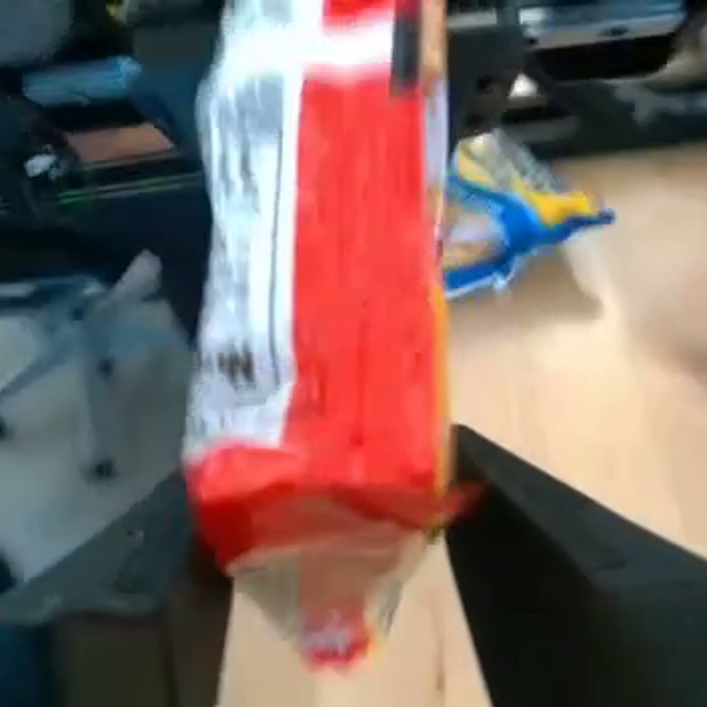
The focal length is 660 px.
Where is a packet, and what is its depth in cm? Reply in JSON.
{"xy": [327, 341], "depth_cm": 7.6}
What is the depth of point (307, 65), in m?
0.087
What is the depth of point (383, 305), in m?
0.077
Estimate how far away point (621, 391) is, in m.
0.308
